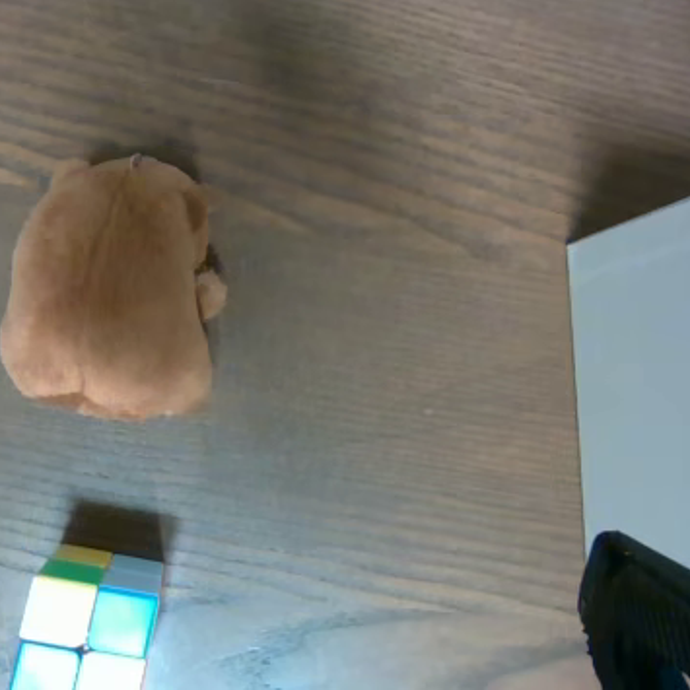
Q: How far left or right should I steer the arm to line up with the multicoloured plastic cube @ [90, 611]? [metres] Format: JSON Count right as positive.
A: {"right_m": -0.074}
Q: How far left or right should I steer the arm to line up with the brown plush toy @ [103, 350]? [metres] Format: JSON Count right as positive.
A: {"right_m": -0.062}
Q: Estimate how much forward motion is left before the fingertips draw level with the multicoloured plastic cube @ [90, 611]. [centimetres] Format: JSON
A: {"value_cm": 10.8}
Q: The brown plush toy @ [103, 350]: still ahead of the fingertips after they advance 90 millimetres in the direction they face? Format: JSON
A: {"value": true}
